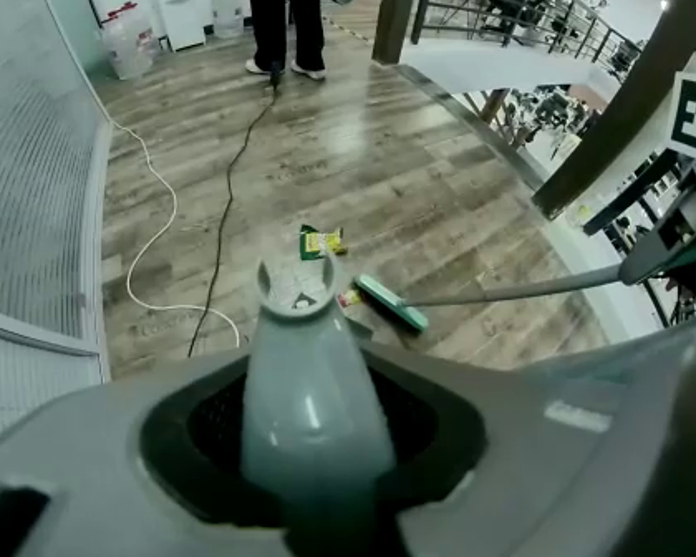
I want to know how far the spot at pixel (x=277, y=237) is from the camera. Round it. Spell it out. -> Seventy-nine centimetres
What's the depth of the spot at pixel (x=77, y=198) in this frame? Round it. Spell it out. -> Fifty-five centimetres
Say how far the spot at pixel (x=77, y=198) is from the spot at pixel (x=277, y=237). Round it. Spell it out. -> Eighty centimetres
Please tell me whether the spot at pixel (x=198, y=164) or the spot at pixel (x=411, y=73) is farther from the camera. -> The spot at pixel (x=411, y=73)
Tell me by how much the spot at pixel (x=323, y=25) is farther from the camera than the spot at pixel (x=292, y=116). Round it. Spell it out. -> Fifty-three centimetres
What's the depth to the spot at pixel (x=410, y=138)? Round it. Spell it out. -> One hundred six centimetres
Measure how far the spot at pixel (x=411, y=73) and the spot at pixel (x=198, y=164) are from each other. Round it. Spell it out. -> One hundred forty-eight centimetres
